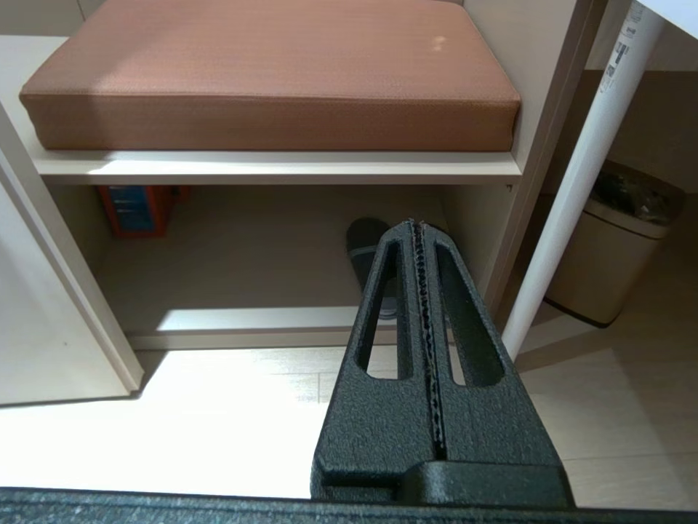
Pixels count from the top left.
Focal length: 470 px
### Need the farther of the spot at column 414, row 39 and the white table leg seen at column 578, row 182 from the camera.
the spot at column 414, row 39

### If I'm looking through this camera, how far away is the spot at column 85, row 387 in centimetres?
around 85.4 centimetres

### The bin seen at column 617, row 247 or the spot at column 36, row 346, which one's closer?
the spot at column 36, row 346

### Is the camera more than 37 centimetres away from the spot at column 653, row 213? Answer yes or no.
yes

